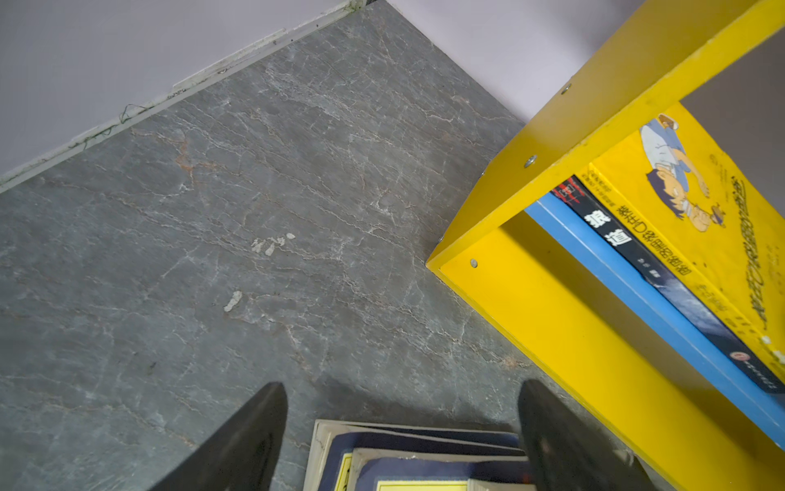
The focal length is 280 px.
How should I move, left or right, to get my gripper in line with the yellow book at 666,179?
Right
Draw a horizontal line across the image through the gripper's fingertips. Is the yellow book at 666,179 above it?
Yes
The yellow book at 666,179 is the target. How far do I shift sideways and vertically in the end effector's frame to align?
7.5 inches right, 1.5 inches up
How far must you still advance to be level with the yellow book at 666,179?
4.9 inches
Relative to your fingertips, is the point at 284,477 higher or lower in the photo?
Lower
